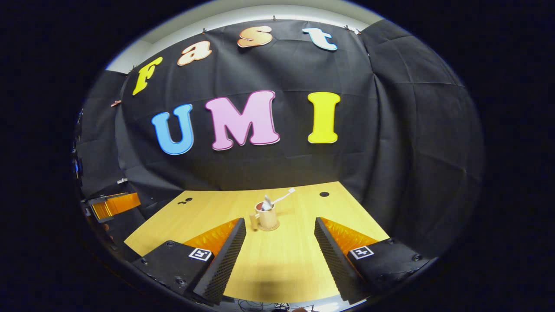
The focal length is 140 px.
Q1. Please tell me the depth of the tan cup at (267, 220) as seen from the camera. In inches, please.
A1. 19.2 inches

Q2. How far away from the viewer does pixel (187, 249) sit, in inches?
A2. 2.4 inches

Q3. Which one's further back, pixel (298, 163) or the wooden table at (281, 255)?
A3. pixel (298, 163)

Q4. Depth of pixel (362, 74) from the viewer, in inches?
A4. 22.5 inches

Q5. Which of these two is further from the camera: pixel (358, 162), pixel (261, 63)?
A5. pixel (358, 162)

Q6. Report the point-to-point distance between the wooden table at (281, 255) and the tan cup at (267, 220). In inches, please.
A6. 6.9 inches

